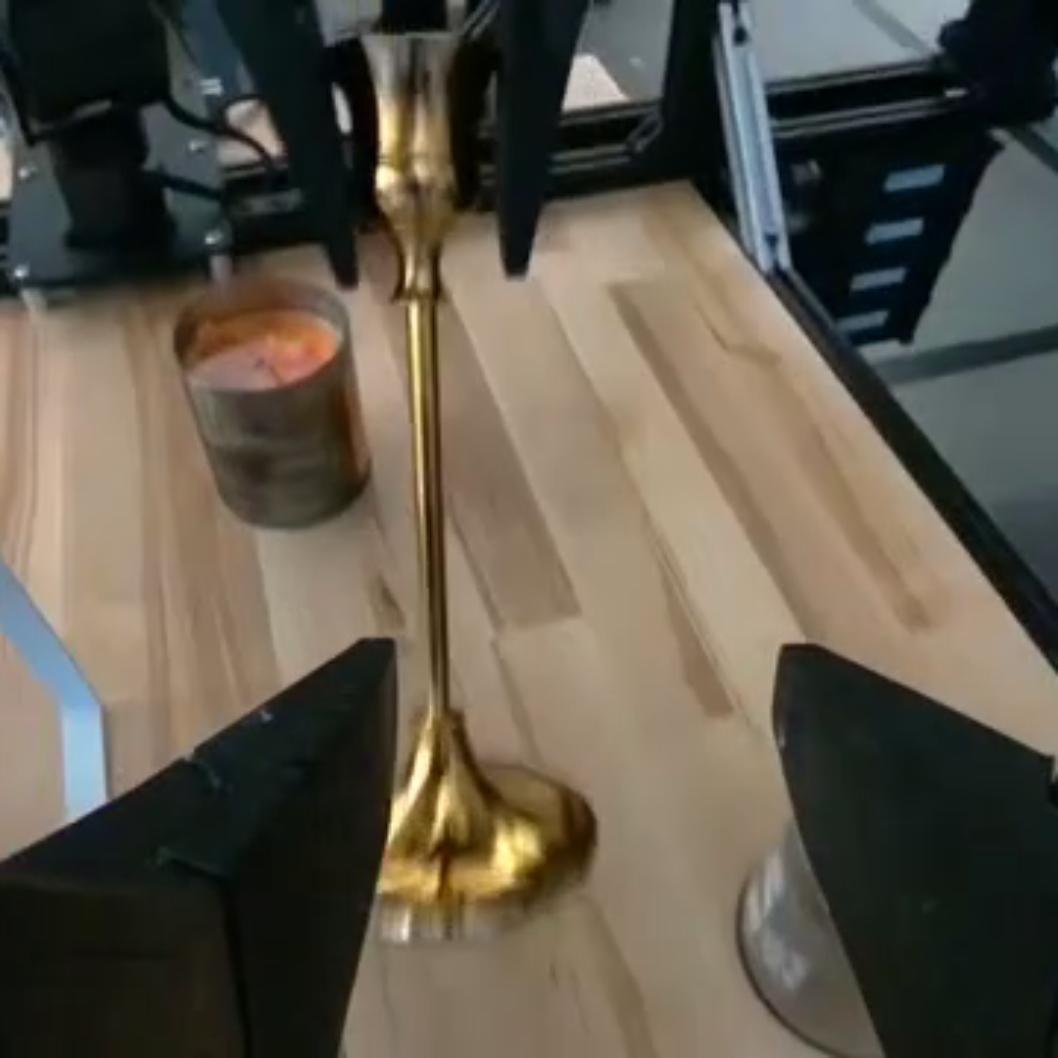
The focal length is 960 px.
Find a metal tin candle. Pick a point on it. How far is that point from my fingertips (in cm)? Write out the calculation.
Where the fingertips would meet: pixel (594, 703), depth ≈ 11.0 cm
Metal tin candle: pixel (260, 336), depth ≈ 42.8 cm
Ahead = object depth − fingertip depth = 42.8 − 11.0 = 31.8 cm
Right of the fingertips ≈ -12.1 cm
Down from the fingertips ≈ -10.9 cm
Distance = √(ahead² + right² + down²) = √(31.8² + (-12.1)² + (-10.9)²) = 35.7 cm
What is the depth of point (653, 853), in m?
0.36
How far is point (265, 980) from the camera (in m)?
0.07
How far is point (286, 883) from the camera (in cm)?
6.8
